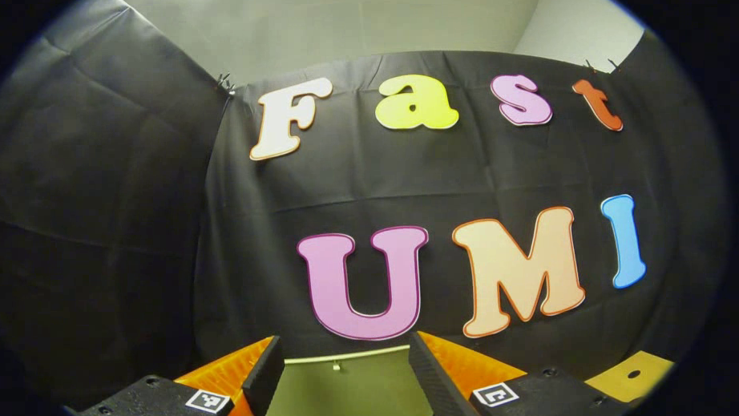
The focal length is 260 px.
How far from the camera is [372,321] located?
0.520 meters

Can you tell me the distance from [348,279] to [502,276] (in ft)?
1.151

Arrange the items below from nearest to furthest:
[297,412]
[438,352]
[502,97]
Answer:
[438,352] → [297,412] → [502,97]

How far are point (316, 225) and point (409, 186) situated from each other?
0.242m

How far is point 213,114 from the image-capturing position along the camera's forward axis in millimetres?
675

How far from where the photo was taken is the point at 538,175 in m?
0.538

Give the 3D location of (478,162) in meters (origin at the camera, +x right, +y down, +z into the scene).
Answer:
(0.265, -0.128, 0.576)

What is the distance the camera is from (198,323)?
20.43 inches

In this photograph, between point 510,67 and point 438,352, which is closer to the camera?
point 438,352

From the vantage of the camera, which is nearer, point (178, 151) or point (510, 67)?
point (178, 151)

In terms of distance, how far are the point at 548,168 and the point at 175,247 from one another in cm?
96.8

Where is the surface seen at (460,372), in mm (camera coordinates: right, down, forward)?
(43, 82, 87)

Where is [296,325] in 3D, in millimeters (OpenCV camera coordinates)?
(-173, 324, 541)

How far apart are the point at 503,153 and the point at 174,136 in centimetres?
84.8

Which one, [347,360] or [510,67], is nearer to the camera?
[347,360]

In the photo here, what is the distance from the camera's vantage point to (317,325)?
53.5 centimetres

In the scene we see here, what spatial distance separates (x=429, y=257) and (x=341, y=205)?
239 millimetres

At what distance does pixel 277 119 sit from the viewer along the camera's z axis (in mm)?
689

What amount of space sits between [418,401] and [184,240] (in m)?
0.767

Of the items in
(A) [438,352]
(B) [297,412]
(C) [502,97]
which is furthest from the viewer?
(C) [502,97]

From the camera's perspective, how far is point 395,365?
48.6cm

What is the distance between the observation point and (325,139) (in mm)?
645

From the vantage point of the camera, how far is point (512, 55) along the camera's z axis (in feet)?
2.115
